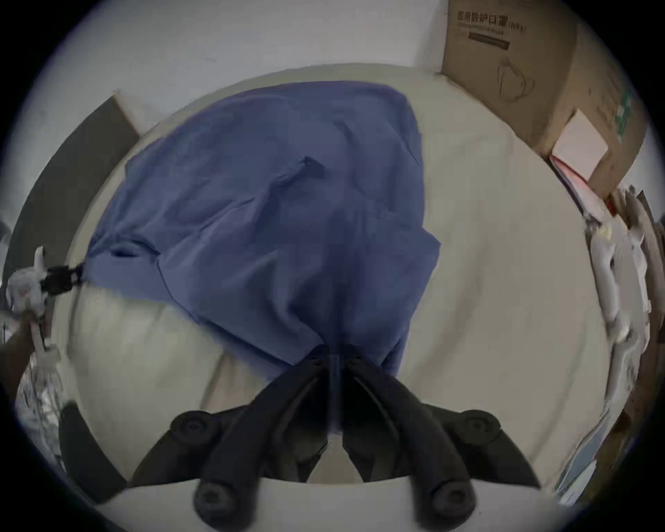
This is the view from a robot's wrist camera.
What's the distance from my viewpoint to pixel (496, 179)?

About 6.5 inches.

